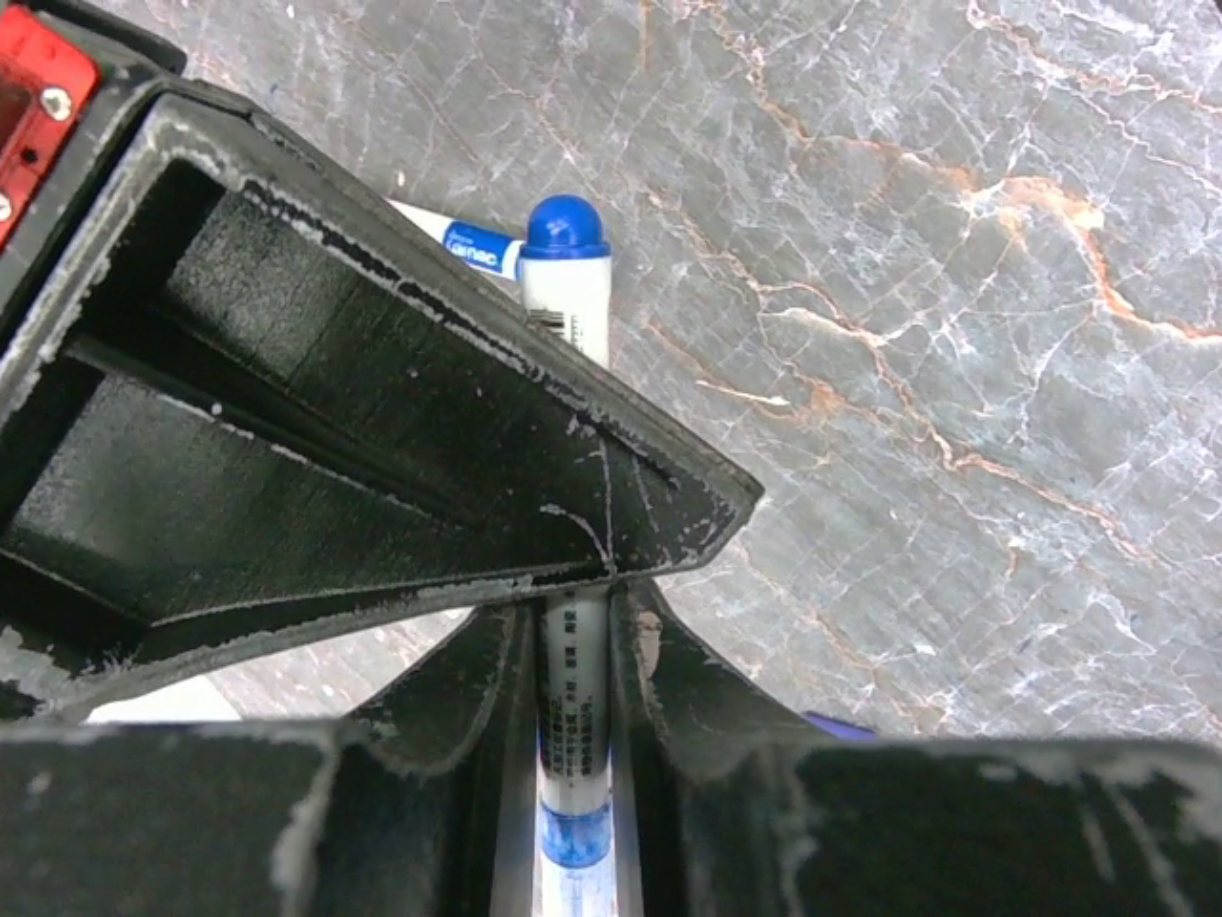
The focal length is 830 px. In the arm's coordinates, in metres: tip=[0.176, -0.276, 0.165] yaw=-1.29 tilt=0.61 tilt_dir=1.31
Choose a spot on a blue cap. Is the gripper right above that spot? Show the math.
Blue cap: at (566, 224)
Spot straight below the gripper: (829, 288)
Gap right in the picture ≈ 0.006 m (measured parallel to the ground, though from here the point appears left of the landing spot)
Gap up in the picture ≈ 0.066 m
Picture right, in the arm's axes = (cos(yaw), sin(yaw)) = (cos(-1.29), sin(-1.29)) = (0.277, -0.961)
Picture up, in the arm's axes = (-sin(yaw), cos(yaw)) = (0.961, 0.277)
Move = gap right * picture right + gap up * picture up = 0.006 * (0.277, -0.961) + 0.066 * (0.961, 0.277) = (0.065, 0.013) m
New position = tip + move = (0.176, -0.276) + (0.065, 0.013) = (0.241, -0.263) m
Length of the move = sqrt(0.065^2 + 0.013^2) = 0.066 m
Lined up (within 0.02 m)? 0.066 >= 0.02, so no
